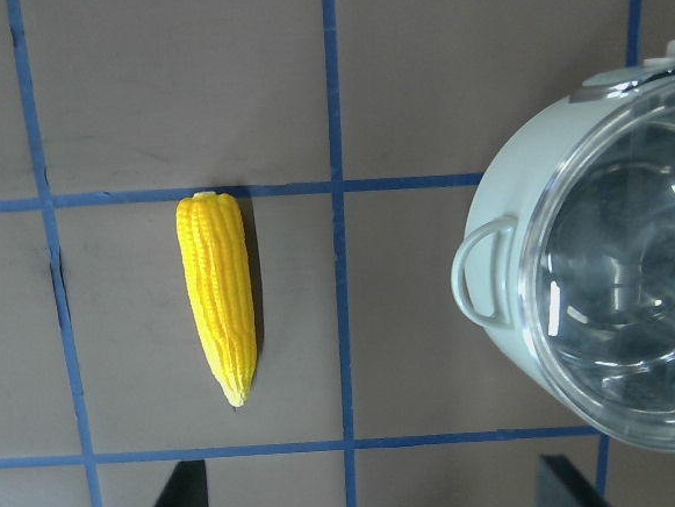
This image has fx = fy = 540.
To bring the tool in line with the corn at (209, 218), nudge it left.
To bring the tool in line with the lid at (607, 258), nudge it right.
Looking down the gripper's axis, the fingertips are behind the corn at (209, 218) by 0.252 metres.
